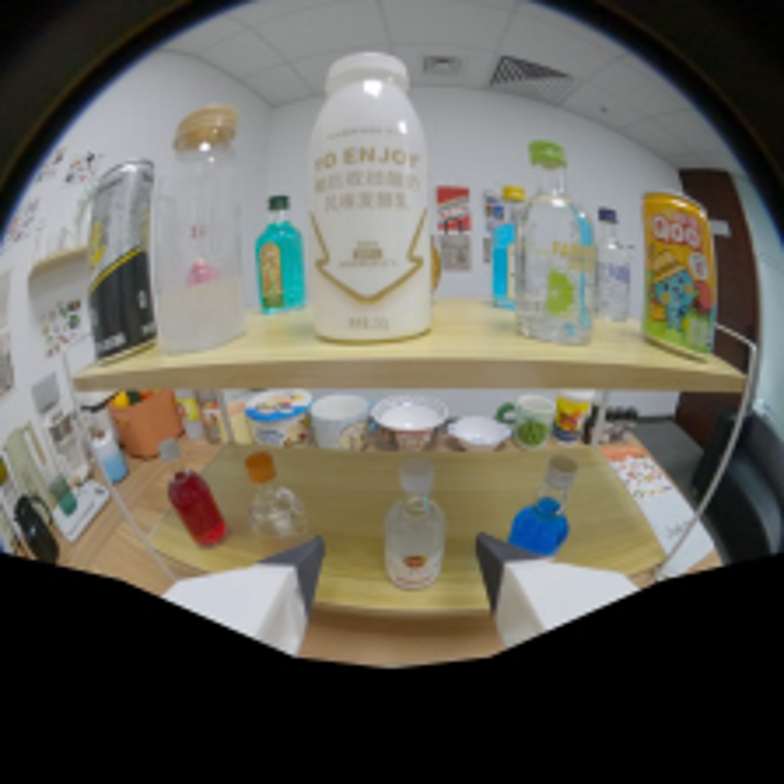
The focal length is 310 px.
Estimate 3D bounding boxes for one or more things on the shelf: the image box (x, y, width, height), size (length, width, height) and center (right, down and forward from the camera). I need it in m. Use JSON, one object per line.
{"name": "clear glass bottle", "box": [385, 458, 59, 130], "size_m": [0.034, 0.024, 0.100], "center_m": [0.014, 0.090, 0.169]}
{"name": "clear bottle with orange cap", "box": [245, 452, 63, 87], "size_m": [0.038, 0.020, 0.098], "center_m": [-0.074, 0.090, 0.180]}

